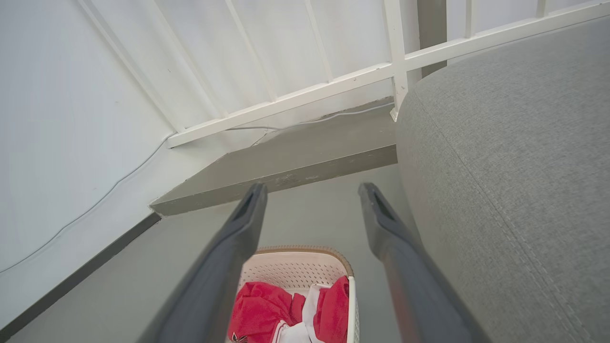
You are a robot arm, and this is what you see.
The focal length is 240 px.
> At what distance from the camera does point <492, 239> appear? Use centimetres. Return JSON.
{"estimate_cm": 18.8}
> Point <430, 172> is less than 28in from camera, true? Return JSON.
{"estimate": true}
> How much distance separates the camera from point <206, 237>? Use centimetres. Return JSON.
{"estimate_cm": 76.6}
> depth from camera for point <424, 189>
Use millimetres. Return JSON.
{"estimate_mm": 304}
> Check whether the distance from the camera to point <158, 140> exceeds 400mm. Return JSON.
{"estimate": true}
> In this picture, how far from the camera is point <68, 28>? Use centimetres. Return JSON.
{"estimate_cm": 62.2}
